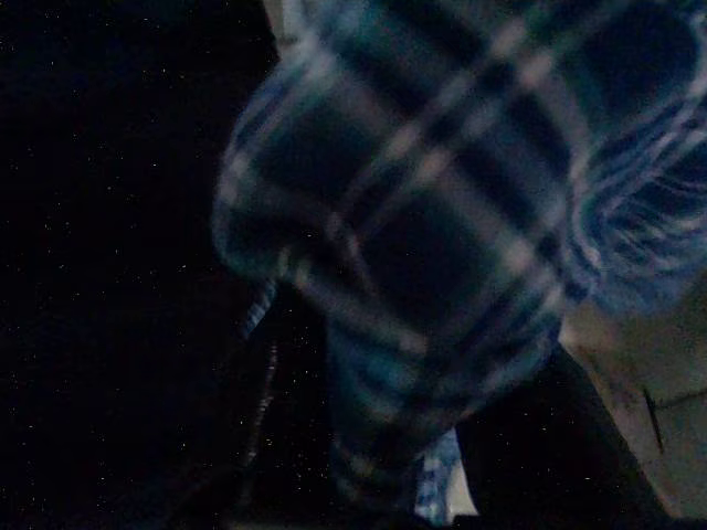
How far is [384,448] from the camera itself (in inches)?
2.43

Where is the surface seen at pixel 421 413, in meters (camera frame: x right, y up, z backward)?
(0.009, -0.021, -0.061)

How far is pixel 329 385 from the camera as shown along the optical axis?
2.46 inches

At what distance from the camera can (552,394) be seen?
6.3 centimetres

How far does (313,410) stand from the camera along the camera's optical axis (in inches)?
2.41

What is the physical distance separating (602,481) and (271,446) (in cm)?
4.1

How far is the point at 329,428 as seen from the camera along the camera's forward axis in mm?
61

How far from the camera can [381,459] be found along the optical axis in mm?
62

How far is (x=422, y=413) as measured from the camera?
0.201ft

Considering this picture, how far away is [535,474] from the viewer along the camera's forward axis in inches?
2.30

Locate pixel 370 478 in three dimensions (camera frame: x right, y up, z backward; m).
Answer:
(0.002, -0.030, -0.062)

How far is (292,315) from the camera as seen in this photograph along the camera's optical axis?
2.62 inches

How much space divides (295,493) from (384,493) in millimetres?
15

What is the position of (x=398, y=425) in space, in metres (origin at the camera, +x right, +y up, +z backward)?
(0.006, -0.023, -0.062)
